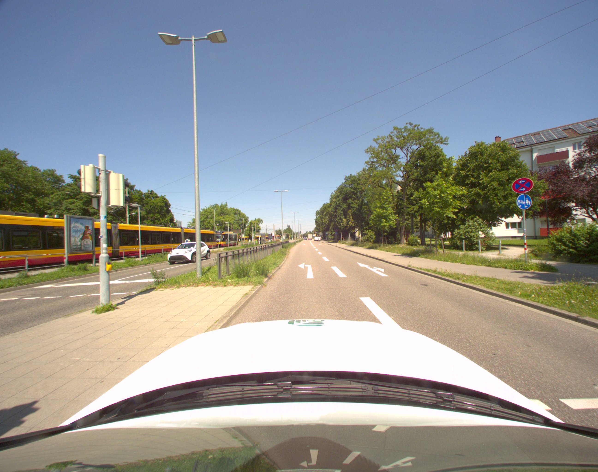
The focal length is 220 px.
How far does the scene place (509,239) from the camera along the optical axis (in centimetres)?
3623

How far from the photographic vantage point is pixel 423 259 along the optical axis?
13.1 metres

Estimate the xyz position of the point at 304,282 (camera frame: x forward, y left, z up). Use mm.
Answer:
(7703, -57, -1628)

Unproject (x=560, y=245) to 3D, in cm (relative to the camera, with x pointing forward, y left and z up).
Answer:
(1005, -1158, -49)

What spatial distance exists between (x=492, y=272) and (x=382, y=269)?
385 centimetres

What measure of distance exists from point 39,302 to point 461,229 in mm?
24823

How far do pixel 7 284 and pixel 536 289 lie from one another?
55.2ft

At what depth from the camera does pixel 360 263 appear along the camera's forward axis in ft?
42.3

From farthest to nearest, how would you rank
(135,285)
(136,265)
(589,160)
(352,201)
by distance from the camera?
(352,201) → (589,160) → (136,265) → (135,285)

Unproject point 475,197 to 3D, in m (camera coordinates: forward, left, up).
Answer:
(19.39, -14.95, 3.15)

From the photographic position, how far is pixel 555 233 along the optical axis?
34.7 feet

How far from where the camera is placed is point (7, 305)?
6.15 metres

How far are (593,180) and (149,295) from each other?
3357cm

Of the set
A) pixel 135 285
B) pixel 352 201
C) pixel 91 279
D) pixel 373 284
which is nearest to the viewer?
pixel 373 284

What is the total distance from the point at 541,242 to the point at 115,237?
102 feet

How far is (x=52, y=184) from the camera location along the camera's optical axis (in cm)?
5700

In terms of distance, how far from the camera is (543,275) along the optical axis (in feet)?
23.4

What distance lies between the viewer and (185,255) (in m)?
16.1

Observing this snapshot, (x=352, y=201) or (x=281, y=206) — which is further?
(x=352, y=201)

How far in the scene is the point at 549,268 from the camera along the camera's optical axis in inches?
317

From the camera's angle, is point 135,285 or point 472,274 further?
point 135,285

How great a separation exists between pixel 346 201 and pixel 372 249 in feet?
102
